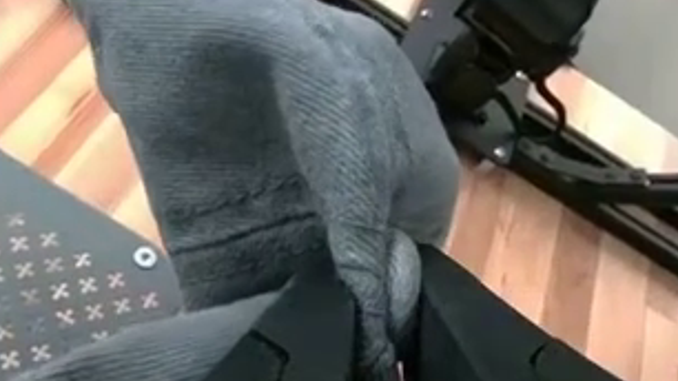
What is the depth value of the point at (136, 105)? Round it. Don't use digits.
Eleven centimetres.
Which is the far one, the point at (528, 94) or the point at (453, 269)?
The point at (528, 94).
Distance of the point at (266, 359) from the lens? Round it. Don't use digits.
Seven centimetres.
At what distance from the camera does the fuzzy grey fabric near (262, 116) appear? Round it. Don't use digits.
Eleven centimetres.
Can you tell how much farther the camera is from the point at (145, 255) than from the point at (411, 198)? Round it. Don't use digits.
Nineteen centimetres.
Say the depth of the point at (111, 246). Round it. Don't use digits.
Thirty centimetres.
